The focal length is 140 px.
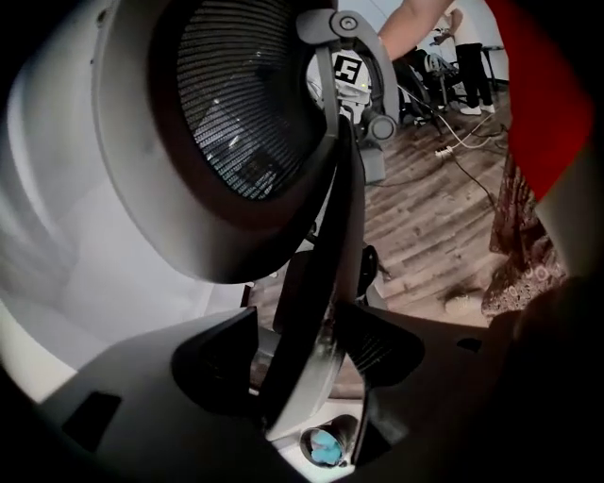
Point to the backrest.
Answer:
(237, 122)

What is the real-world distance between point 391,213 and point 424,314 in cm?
87.4

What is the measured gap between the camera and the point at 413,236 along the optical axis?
93.1cm

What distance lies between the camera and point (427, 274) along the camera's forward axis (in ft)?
2.456

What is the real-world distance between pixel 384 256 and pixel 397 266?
137mm

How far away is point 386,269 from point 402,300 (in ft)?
0.847

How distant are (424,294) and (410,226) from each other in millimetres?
544

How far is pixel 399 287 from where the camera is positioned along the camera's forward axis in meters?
0.836

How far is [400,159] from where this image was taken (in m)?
1.387

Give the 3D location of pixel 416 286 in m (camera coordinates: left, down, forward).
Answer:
(-0.750, 0.301, 0.761)

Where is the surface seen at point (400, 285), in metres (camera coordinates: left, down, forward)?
(-0.673, 0.307, 0.836)

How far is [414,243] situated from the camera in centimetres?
90.0

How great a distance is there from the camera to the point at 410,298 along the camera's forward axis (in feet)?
2.466

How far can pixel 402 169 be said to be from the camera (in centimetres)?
130.7

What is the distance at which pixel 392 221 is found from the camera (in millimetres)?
1125
